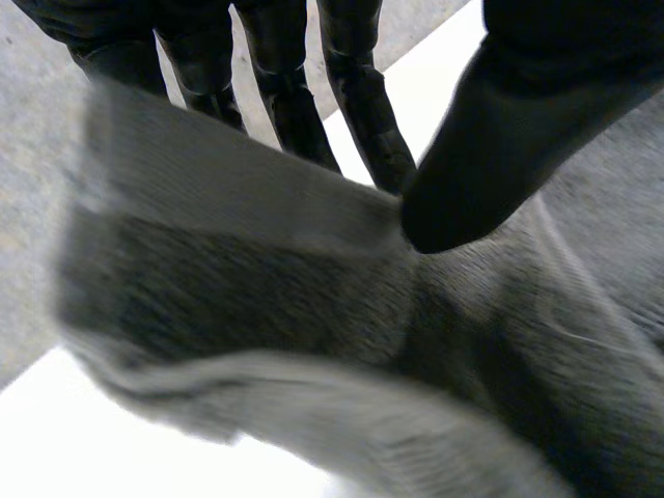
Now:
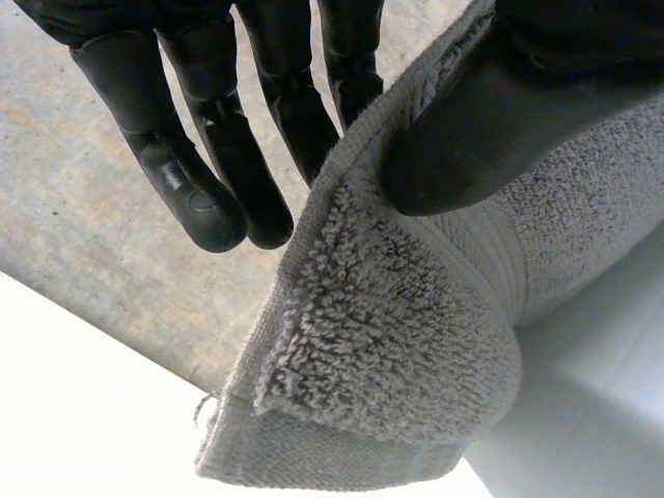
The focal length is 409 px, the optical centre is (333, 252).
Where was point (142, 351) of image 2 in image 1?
out of view
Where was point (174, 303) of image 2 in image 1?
out of view
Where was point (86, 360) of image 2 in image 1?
out of view
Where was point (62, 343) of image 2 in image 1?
out of view
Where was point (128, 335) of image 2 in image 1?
out of view
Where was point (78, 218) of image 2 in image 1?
out of view
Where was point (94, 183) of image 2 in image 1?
out of view
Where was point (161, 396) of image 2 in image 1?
out of view
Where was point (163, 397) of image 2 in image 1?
out of view
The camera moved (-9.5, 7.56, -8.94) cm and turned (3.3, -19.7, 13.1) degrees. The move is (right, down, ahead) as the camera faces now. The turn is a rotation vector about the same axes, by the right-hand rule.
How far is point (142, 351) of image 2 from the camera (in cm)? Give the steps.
Same point in image 1: out of view, so can't triangulate
Depth by eye ≈ 70.0 cm
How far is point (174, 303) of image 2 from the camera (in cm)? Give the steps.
Same point in image 1: out of view, so can't triangulate
Depth by eye ≈ 70.3 cm
